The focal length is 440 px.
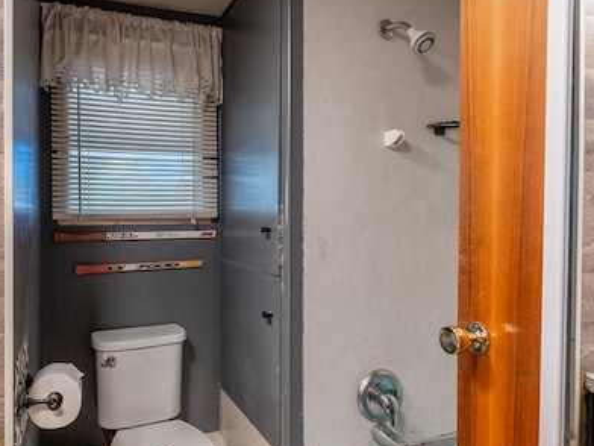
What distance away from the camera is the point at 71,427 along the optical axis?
1985 millimetres

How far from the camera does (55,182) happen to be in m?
1.94

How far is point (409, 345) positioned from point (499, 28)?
125 centimetres

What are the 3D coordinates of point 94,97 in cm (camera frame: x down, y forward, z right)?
(-59, 200, -95)

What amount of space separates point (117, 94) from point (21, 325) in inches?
47.6

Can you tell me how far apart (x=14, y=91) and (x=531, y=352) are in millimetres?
1220

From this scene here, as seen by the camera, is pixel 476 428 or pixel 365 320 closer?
pixel 476 428

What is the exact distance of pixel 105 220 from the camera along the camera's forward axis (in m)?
2.03

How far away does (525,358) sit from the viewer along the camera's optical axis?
0.67 meters

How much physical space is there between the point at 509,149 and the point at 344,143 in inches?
35.9

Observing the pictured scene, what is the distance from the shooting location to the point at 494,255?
0.72 m

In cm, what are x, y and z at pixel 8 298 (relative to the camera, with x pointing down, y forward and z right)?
(18, 100, -69)

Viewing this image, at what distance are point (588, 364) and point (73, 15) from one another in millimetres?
2197

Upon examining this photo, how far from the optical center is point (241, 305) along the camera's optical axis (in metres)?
1.94

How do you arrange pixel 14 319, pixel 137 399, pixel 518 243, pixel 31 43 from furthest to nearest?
1. pixel 137 399
2. pixel 31 43
3. pixel 14 319
4. pixel 518 243

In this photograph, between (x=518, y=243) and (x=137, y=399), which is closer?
(x=518, y=243)

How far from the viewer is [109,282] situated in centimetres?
203

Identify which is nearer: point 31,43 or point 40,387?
point 40,387

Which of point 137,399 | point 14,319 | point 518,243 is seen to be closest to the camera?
point 518,243

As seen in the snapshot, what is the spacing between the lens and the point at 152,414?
6.32 feet

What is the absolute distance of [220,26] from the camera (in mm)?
2196

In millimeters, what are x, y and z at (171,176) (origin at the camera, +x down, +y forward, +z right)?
(-229, 2134, -627)

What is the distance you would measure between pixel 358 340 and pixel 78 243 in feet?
4.41
